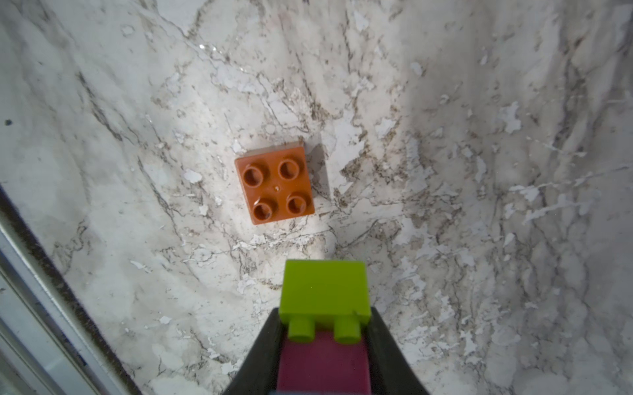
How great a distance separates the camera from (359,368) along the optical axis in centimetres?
7.3

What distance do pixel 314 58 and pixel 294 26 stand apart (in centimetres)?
1.5

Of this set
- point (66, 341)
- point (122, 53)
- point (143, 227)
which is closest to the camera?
point (122, 53)

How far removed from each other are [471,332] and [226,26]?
0.24 m

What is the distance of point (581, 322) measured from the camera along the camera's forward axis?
0.17 metres

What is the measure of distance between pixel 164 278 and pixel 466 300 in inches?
8.11

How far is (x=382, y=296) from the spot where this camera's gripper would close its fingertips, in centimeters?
7.5

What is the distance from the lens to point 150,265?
0.451 feet

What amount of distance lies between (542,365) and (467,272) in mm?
130

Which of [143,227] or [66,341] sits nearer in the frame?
[143,227]

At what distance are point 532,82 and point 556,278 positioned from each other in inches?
5.20

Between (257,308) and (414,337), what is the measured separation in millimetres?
120

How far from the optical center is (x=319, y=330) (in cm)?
8.0

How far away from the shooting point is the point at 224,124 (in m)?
0.11

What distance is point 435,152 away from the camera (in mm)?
122

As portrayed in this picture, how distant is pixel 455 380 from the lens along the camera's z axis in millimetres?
188

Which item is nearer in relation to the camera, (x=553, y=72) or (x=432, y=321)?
(x=553, y=72)

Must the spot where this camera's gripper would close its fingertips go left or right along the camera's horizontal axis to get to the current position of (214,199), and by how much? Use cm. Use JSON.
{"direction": "left", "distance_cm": 5.9}

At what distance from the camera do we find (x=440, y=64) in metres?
0.11

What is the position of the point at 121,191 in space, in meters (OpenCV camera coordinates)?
(-0.108, -0.003, 0.121)

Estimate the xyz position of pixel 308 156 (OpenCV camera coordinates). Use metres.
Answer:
(-0.005, -0.020, 0.120)

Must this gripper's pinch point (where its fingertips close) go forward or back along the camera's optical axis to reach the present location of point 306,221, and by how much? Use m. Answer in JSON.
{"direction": "forward", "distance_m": 0.037}

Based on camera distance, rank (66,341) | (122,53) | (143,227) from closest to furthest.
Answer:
(122,53)
(143,227)
(66,341)

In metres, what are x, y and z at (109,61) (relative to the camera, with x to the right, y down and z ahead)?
(-0.096, -0.058, 0.101)

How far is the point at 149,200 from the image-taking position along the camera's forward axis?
4.88 inches

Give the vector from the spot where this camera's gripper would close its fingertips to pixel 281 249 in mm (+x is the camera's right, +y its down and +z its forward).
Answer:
(-24, -20, 43)
